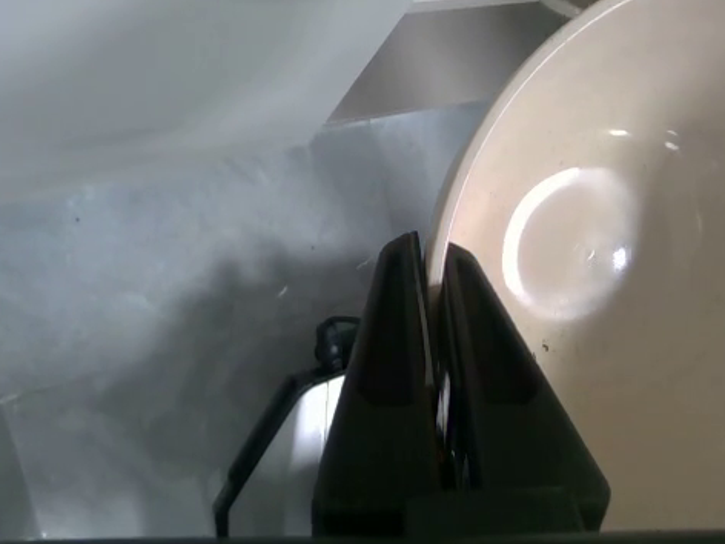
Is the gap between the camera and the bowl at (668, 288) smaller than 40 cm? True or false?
true
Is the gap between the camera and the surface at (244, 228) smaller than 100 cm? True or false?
true
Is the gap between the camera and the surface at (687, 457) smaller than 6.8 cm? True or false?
false
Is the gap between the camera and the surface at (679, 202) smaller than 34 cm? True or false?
true
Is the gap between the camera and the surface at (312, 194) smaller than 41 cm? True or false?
false
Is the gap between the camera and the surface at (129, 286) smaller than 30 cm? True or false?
false
